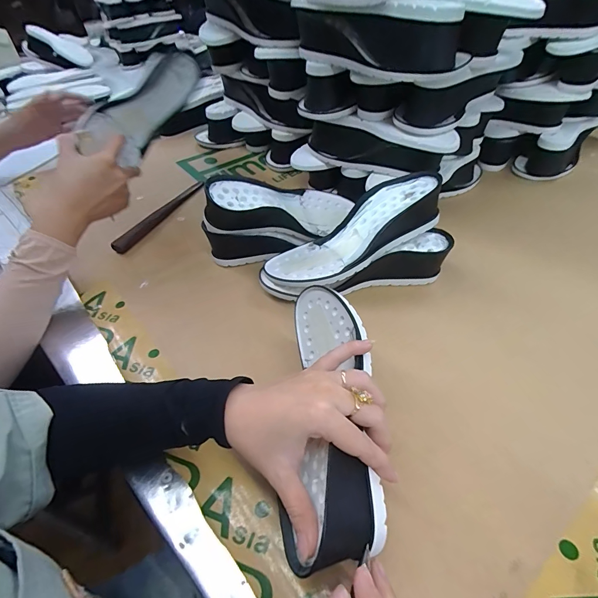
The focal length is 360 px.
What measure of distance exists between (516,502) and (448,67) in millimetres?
476

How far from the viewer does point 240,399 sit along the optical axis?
271 mm

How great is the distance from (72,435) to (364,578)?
0.239 metres

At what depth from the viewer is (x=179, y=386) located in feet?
0.987

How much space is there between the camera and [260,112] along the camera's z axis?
2.277 ft

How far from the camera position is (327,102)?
55.1 centimetres

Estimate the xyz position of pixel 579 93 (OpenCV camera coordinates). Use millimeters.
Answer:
(451, -330, 576)

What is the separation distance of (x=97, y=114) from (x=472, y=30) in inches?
19.53

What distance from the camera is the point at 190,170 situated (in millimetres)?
749

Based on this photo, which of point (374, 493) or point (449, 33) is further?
point (449, 33)

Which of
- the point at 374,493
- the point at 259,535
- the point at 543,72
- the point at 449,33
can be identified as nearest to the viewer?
the point at 374,493

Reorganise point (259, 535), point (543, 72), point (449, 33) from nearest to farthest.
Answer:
1. point (259, 535)
2. point (449, 33)
3. point (543, 72)

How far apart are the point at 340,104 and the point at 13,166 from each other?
66.1cm

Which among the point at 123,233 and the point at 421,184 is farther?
the point at 123,233

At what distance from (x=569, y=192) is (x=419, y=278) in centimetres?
39.1

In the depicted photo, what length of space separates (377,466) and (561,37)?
0.699 meters

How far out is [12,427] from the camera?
0.279 m

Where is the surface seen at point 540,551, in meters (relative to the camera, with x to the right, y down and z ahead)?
(0.179, 0.188, 0.266)

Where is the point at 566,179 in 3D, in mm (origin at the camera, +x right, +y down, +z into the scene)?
(492, -221, 660)

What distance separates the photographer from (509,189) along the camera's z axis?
65.5 cm

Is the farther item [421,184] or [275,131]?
[275,131]

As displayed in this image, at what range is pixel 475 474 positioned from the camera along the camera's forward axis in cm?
31.0

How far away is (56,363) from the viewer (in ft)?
1.440
